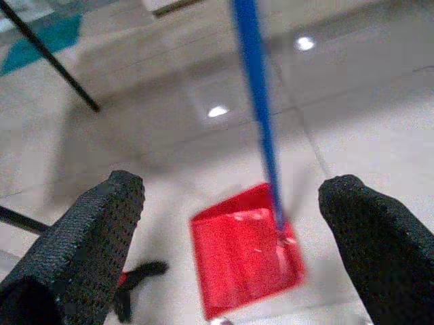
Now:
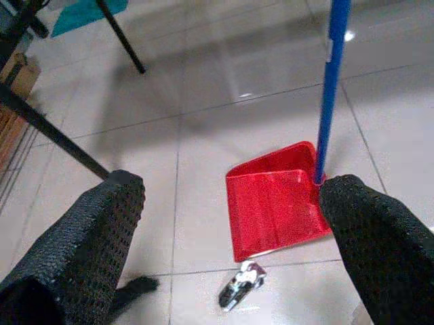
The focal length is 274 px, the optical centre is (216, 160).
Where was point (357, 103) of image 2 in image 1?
[315, 134]
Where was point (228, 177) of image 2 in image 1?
[193, 223]
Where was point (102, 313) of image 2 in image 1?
on the gripper
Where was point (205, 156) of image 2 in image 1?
[167, 201]
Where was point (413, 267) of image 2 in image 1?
on the gripper
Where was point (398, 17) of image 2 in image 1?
[347, 40]
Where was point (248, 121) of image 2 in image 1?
[209, 159]
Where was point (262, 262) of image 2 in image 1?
[233, 319]
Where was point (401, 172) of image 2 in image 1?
hidden
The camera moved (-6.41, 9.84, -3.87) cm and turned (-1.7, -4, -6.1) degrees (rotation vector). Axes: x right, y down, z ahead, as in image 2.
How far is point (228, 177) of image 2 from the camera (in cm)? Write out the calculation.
In image 1: (193, 223)
Lens distortion: small
With the camera's turn undone = (193, 223) rotated by (1.7, 4, 6.1) degrees = (206, 213)
Disparity in y = 213 - 177 = 36 px
Pixels from centre = 213 - 160 = 53 px
Depth = (focal length * move down - pixels from centre * move ahead) / disparity = (274 * 9.84 - 53 * (-3.87)) / 36 = (2696.16 - (-205.11)) / 36 = 2901.27 / 36 = 80.6 cm
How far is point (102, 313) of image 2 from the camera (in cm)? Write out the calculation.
In image 1: it moves with the camera, so can't triangulate
Depth by eye ~ 7.1 cm
